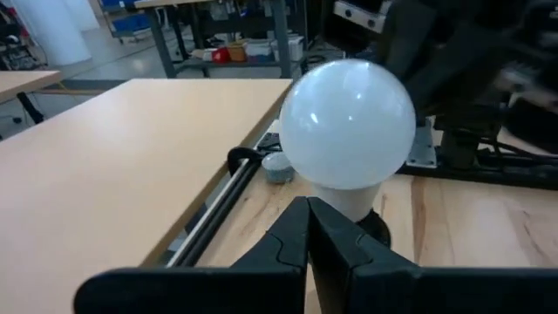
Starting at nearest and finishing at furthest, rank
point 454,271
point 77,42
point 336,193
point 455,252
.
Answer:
point 454,271
point 336,193
point 455,252
point 77,42

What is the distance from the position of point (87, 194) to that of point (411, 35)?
0.618 m

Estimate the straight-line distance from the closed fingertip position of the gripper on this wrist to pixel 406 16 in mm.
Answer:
140

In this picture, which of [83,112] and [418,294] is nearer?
[418,294]

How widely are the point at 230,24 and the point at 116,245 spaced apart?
2.742 metres

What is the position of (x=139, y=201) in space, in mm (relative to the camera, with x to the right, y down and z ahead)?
(-262, 78, 520)

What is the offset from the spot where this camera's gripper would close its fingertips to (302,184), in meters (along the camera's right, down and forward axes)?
(0.029, 0.026, 0.409)

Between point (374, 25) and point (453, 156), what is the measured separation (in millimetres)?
364

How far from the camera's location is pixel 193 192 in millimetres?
525

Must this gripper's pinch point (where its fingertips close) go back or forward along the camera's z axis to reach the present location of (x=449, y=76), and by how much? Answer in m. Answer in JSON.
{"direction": "forward", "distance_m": 0.049}

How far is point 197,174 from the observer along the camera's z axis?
1.864ft

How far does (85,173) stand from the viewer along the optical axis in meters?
0.621

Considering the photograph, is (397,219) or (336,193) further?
(397,219)

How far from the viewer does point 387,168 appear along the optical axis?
0.108 m

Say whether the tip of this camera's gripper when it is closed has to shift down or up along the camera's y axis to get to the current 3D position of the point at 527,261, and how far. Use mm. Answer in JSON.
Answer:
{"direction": "down", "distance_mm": 108}

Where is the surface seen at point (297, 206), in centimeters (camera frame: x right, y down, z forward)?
(0.5, 1.6, 9.5)

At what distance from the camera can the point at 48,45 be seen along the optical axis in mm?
4018

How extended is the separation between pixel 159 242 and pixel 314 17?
2.649 m

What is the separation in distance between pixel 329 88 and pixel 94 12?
20.472 ft

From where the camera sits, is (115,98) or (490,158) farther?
(115,98)

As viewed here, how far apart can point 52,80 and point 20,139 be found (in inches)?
23.69

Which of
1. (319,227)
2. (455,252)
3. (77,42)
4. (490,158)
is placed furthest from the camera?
(77,42)

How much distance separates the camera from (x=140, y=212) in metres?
0.494

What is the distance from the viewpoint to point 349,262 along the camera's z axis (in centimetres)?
6.0

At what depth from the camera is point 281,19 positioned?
2187mm

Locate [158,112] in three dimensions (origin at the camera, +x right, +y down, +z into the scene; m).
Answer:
(-0.381, -0.147, 0.868)

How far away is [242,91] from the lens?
0.934 metres
